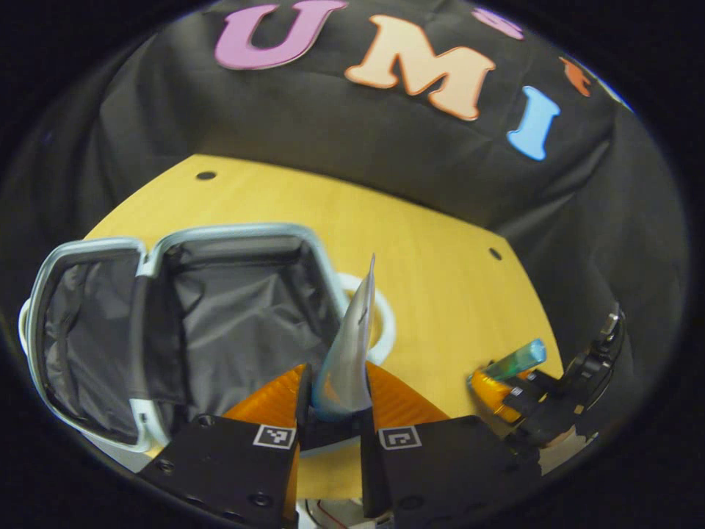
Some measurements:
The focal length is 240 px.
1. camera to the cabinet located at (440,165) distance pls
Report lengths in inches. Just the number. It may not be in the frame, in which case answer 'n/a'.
n/a
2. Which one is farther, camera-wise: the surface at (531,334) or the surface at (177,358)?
surface at (531,334)
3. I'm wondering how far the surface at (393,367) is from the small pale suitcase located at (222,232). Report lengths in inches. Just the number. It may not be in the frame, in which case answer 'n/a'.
12.2
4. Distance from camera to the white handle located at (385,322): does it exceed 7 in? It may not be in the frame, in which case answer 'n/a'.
yes
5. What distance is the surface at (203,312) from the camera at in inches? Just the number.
9.5
